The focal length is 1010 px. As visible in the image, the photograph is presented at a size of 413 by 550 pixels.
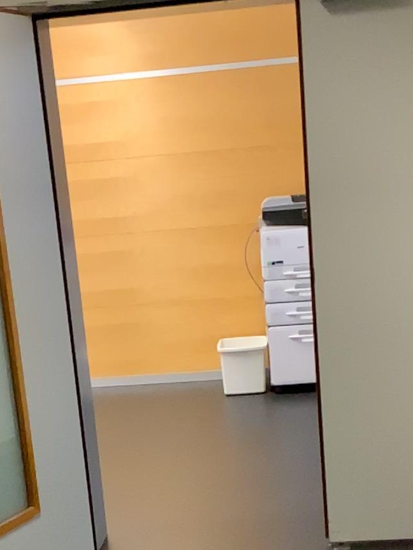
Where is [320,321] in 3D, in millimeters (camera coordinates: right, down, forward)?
(419, 174, 3743)

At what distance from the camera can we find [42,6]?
363cm

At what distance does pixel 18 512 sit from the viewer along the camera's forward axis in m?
3.44

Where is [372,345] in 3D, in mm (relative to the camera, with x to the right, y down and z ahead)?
(605, 258, 3684)

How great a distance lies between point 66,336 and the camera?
382cm

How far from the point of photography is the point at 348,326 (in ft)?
12.1

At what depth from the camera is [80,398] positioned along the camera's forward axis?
3.87 metres

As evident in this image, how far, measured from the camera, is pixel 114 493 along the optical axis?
4616mm

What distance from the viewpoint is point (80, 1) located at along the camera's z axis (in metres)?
3.64

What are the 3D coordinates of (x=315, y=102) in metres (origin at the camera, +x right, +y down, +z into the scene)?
(0.38, -0.60, 3.62)

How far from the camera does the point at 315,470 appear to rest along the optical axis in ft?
15.1

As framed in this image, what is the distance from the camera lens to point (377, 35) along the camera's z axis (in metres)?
3.57
